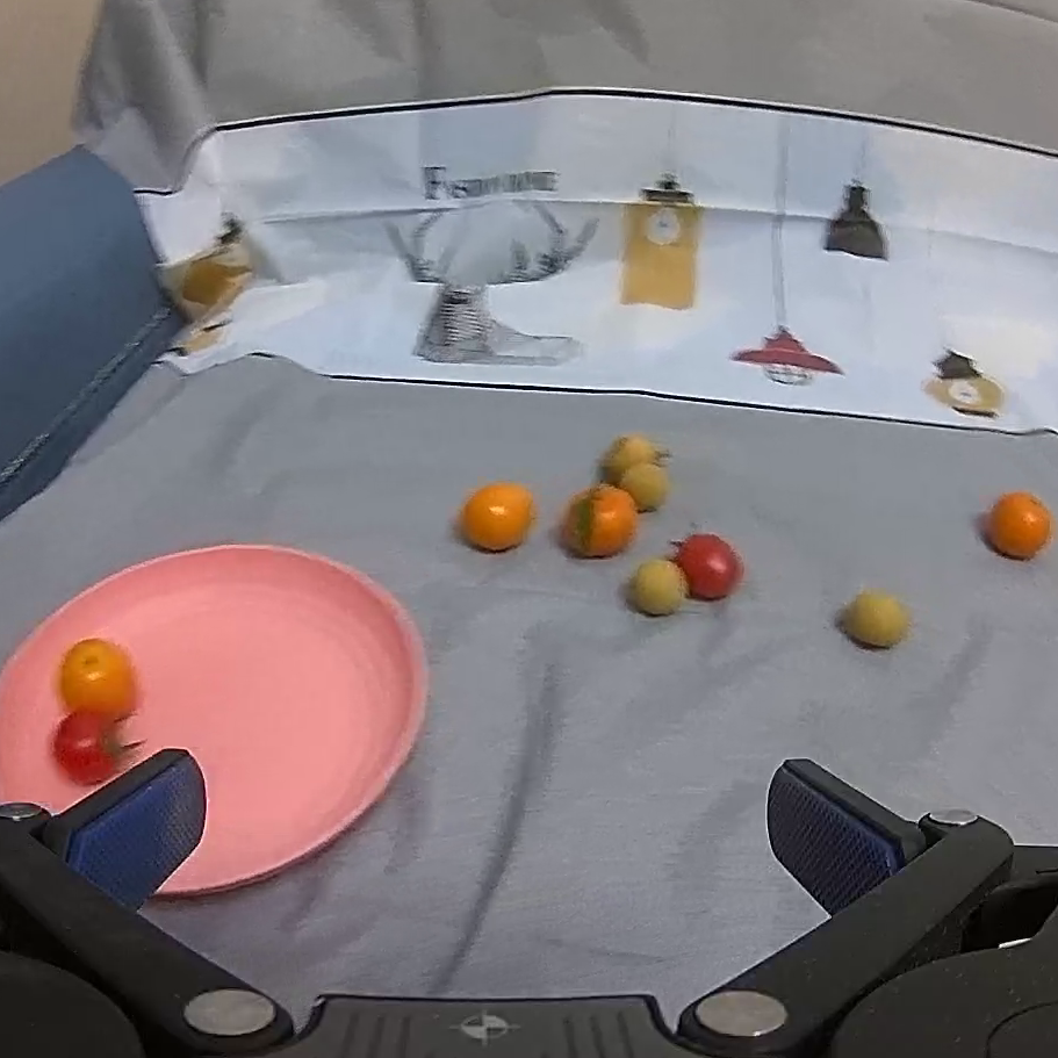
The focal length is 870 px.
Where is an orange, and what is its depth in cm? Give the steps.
Pixel: (602, 520)
Endpoints: (562, 520), (637, 520)
Span in the image = 637 - 562 = 75 px
Actual span ~ 3.9 cm
Distance = focal length * actual span / span in the image = 870 * 3.9 / 75 = 45.2 cm
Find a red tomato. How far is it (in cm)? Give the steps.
Pixel: (705, 558)
Endpoints: (696, 534), (725, 597)
Span in the image = sqrt((725 - 696)**2 + (597 - 534)**2) = 69 px
Actual span ~ 3.5 cm
Distance = focal length * actual span / span in the image = 870 * 3.5 / 69 = 44.1 cm
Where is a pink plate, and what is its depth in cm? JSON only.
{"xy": [279, 668], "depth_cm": 39.1}
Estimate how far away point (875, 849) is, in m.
0.096
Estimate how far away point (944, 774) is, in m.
0.327
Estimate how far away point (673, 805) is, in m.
0.327
